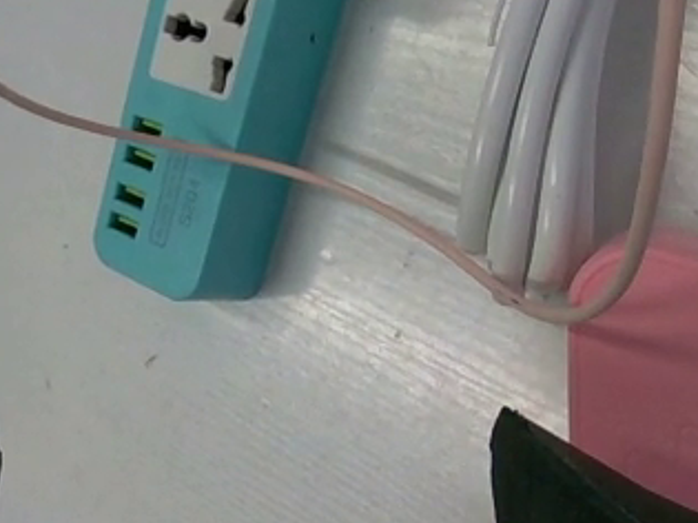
Of the spot at column 561, row 198 and the spot at column 317, row 3, which sits deeper in the scene? Answer in a sentence. My answer is the spot at column 317, row 3.
The spot at column 579, row 360 vs the spot at column 289, row 329, which is nearer the lens? Tell me briefly. Looks like the spot at column 579, row 360.
Work out how far the spot at column 448, row 497 is from the camera's viewpoint. Report lengths in metres. Answer in a sentence. It's 0.247 meters away.
Is the spot at column 404, row 27 nearer than 0.41 meters to the camera or not? yes
Distance of the spot at column 105, row 417 from the lens? Report lengths in metres. Tell me briefly. Maybe 0.320 meters.
